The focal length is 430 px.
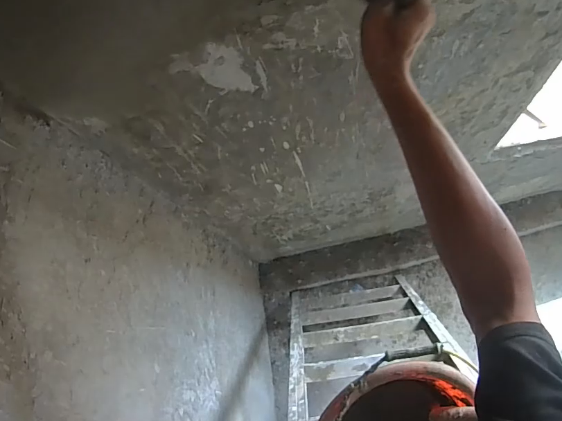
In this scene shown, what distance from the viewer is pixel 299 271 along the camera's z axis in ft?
7.26

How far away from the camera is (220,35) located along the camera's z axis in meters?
0.55

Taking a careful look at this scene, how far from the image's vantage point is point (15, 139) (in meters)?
0.51

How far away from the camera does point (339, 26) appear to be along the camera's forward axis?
0.57 meters

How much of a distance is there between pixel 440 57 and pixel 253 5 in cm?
36.0

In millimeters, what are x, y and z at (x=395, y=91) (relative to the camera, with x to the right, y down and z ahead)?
(112, -116, 393)

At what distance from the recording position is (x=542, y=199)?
6.786ft

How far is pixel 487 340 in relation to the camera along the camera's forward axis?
31.7 centimetres

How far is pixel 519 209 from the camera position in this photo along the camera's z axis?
6.792ft

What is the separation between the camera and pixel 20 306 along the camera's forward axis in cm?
46.8

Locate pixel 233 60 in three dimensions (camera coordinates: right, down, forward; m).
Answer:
(-0.069, -0.225, 0.608)

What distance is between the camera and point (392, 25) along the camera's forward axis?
36.7 cm

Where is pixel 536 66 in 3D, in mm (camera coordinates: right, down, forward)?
(541, -308, 749)
